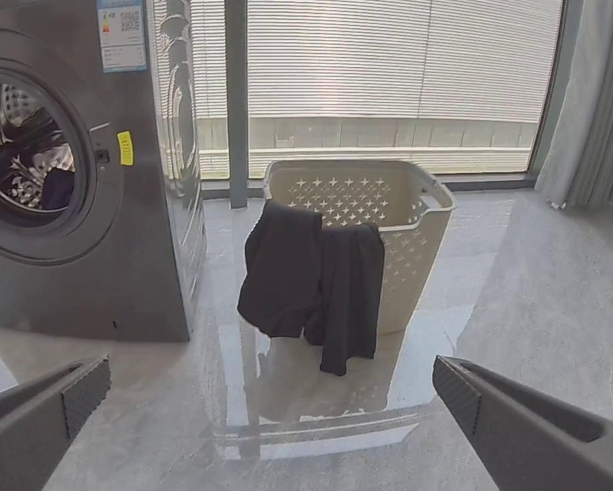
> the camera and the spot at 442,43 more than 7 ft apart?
no
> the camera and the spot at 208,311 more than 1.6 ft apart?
yes
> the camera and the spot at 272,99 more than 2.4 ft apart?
yes
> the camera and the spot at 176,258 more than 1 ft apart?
yes
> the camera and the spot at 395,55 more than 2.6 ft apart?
yes
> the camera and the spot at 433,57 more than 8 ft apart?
no
